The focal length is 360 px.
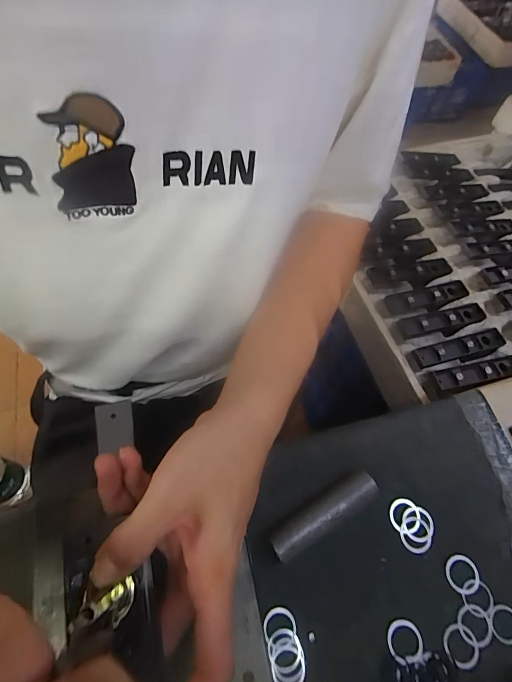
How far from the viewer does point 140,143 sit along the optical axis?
7.12 inches

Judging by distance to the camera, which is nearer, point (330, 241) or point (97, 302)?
point (97, 302)

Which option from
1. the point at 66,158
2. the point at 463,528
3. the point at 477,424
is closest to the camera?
the point at 66,158

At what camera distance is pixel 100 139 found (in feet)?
0.57

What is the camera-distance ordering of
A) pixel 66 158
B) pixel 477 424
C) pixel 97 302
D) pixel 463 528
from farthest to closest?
pixel 477 424, pixel 463 528, pixel 97 302, pixel 66 158

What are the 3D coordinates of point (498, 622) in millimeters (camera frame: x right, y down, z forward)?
(182, 211, 274)

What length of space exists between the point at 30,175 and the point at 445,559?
38.1 cm

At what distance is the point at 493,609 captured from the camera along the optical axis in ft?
0.91

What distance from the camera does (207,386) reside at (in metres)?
0.47

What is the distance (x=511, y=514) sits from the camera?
307mm

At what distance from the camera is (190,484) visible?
7.77 inches

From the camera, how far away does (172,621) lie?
0.731 ft

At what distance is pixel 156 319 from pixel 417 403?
0.36 metres

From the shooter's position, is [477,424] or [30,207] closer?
[30,207]

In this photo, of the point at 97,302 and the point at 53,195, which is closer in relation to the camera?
the point at 53,195

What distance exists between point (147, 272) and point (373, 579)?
282 mm

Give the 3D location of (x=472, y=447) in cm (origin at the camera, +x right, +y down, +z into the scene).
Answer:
(19.6, 9.6, 33.1)

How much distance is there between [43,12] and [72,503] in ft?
0.98

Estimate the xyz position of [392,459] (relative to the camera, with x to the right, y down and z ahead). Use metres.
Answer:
(0.120, 0.105, 0.321)

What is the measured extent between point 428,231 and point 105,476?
2.101 feet

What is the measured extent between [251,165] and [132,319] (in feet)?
0.48

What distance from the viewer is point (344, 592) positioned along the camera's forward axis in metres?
0.28

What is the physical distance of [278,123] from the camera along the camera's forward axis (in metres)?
0.20
